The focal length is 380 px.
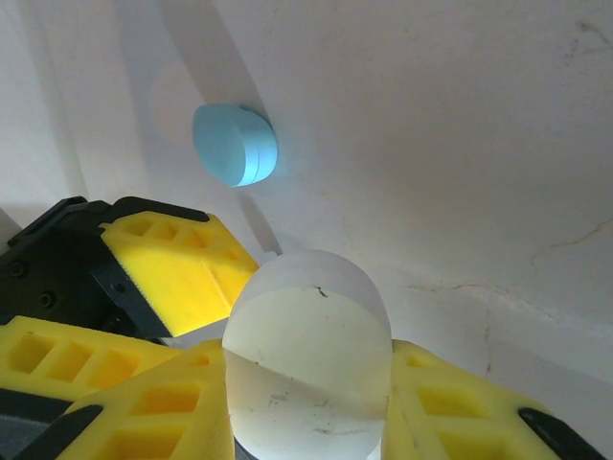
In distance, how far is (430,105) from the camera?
13.7 centimetres

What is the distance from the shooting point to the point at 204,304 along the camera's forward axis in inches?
5.73

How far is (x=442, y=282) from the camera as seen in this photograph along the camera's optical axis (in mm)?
154

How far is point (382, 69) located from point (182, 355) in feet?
0.411

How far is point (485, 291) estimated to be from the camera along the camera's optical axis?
0.461ft

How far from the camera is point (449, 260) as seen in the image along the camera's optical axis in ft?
0.487

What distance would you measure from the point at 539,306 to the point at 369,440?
84 millimetres

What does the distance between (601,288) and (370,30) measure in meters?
0.120

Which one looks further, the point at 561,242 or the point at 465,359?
the point at 465,359

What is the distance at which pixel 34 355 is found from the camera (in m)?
0.103

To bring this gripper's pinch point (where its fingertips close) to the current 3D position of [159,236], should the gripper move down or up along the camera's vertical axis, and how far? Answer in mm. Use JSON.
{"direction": "up", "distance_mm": 31}

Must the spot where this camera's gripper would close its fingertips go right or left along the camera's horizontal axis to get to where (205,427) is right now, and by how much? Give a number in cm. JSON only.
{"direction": "left", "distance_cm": 1.7}

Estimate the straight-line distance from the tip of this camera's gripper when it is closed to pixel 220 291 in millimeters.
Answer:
56

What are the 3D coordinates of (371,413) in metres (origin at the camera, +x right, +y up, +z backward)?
(0.014, -0.037, -0.076)

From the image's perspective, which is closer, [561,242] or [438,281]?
[561,242]

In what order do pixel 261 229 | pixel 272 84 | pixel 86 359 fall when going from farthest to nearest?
pixel 261 229 > pixel 272 84 > pixel 86 359

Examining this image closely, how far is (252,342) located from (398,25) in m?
0.123

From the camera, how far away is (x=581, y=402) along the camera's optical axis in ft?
0.410

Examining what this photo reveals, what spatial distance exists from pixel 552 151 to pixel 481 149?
0.021 m

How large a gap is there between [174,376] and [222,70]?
20.3 cm

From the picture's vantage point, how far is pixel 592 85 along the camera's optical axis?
10.1cm

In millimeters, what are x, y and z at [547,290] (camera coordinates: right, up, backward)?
(81, -20, -124)

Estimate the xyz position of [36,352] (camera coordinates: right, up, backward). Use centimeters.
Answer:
(-7.4, -3.4, -10.3)

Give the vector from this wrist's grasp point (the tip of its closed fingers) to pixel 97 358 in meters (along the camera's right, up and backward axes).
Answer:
(-0.056, -0.001, -0.005)

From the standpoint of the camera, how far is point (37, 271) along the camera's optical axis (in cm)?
13.4

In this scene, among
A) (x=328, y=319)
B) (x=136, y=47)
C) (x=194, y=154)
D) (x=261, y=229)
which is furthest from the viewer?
(x=136, y=47)
